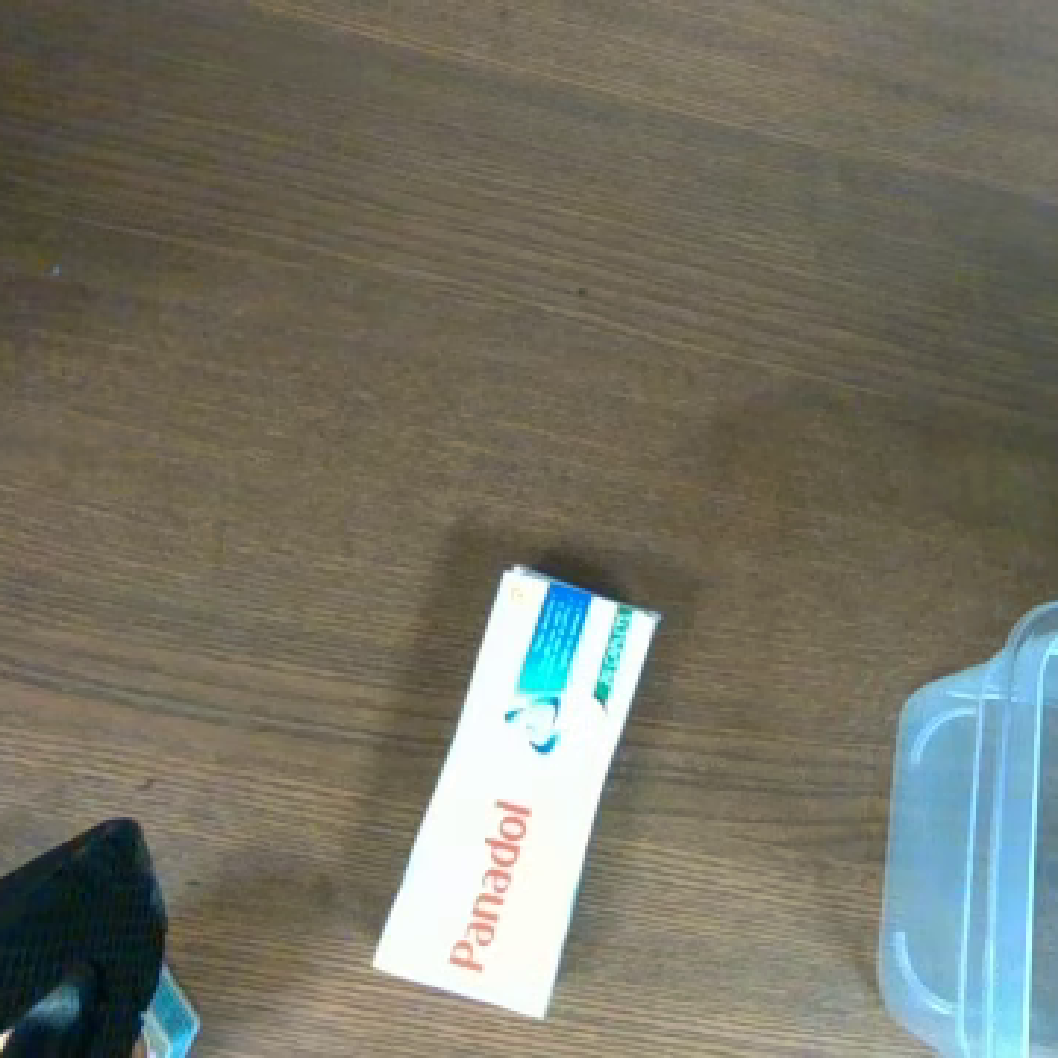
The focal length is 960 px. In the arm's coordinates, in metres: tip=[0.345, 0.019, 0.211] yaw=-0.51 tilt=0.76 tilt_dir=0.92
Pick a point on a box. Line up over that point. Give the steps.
Box: at (518, 792)
Going straight down, the gripper lands at: (539, 835)
Offset right in the picture ≈ -0.006 m
Offset up in the picture ≈ 0.013 m
Picture right, in the arm's axes = (cos(yaw), sin(yaw)) = (cos(-0.51), sin(-0.51)) = (0.873, -0.488)
Picture up, in the arm's axes = (-sin(yaw), cos(yaw)) = (0.488, 0.873)
Move = offset right × picture right + offset up × picture up = -0.006 × (0.873, -0.488) + 0.013 × (0.488, 0.873) = (0.001, 0.014) m
Goal = tip + move = (0.345, 0.019) + (0.001, 0.014) = (0.346, 0.033) m
Distance to move = √(0.001² + 0.014²) = 0.014 m
Already lined up (within 0.02 m)? 0.014 < 0.02, so yes
